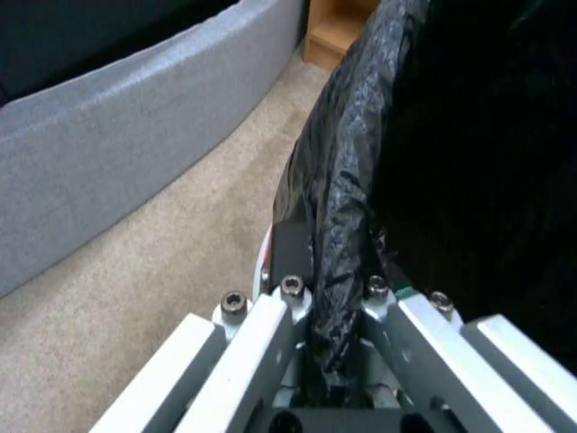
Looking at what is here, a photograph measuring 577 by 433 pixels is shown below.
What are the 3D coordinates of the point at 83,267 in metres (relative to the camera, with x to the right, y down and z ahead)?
(-0.317, 0.060, 0.451)

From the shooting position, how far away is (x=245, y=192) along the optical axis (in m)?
0.579

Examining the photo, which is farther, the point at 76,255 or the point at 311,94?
the point at 311,94

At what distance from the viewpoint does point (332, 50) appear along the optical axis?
838 millimetres

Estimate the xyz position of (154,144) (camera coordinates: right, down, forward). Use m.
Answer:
(-0.226, -0.091, 0.495)

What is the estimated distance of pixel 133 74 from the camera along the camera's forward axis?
428 millimetres

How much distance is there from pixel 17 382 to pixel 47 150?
0.724 ft

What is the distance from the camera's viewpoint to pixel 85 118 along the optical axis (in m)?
0.392

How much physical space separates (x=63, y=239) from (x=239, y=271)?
266mm

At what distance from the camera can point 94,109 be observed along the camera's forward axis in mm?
396

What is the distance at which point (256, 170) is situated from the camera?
24.15 inches

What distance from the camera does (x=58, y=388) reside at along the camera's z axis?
363 mm

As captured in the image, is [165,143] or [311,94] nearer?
[165,143]

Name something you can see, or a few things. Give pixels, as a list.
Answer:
- crinkly black bag [343, 151]

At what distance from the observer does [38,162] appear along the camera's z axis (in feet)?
1.209

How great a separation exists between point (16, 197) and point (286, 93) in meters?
0.578

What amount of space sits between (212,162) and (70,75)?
26.5cm

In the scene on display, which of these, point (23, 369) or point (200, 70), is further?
point (200, 70)
